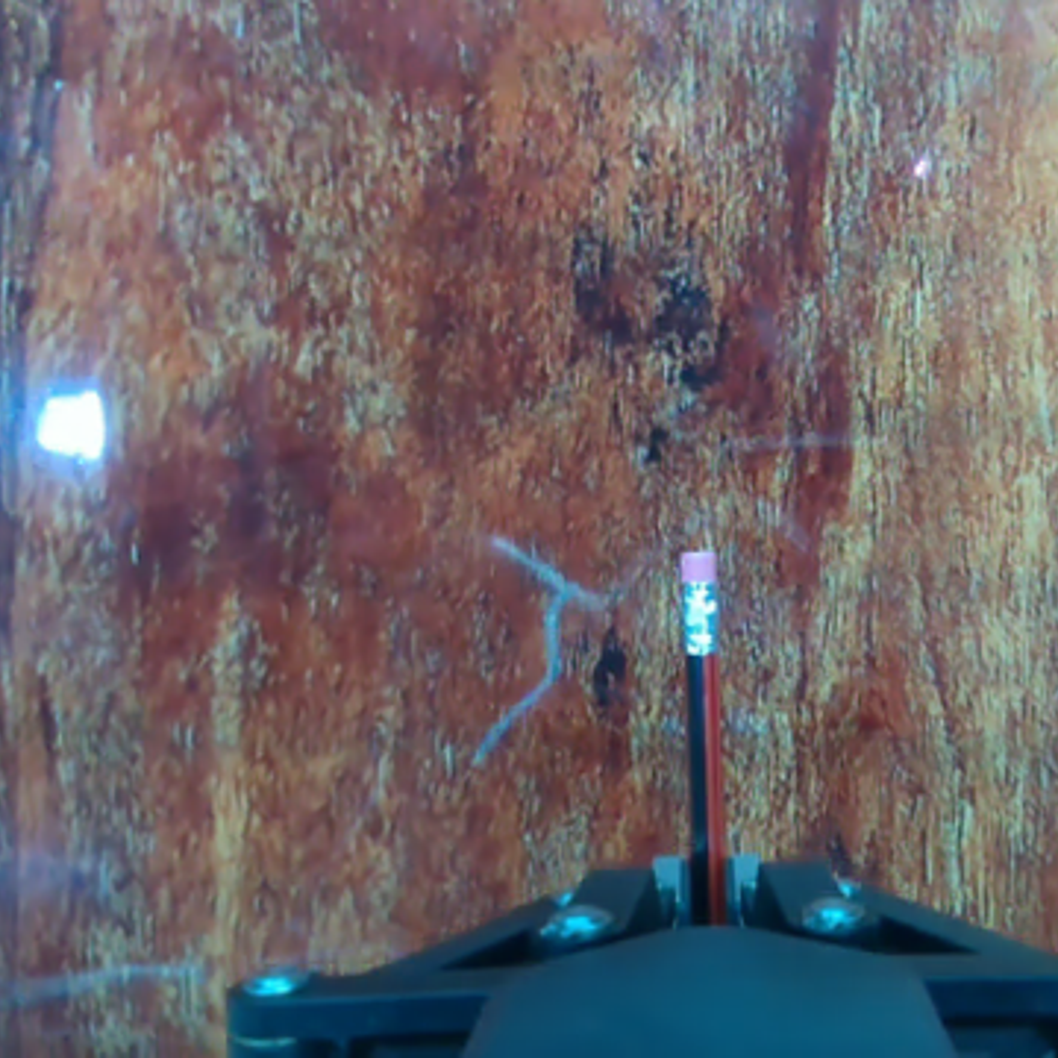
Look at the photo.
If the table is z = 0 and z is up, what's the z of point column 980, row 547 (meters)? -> 0.000
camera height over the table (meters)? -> 0.315
